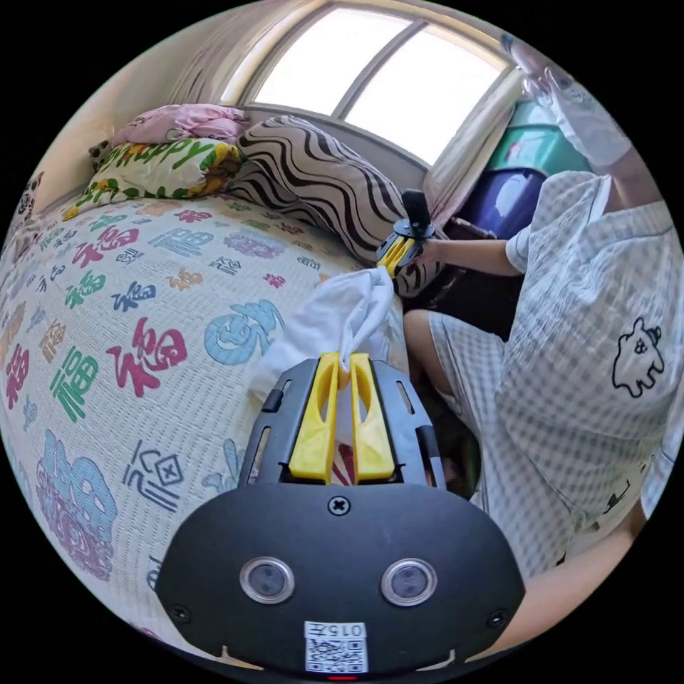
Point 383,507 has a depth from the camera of 4.5 cm.
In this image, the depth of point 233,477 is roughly 19.4 cm.
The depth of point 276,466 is 6.1 cm.
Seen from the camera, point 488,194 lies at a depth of 63.2 cm.
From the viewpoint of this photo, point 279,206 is 82.0 cm away.
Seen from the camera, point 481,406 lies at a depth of 38.6 cm.
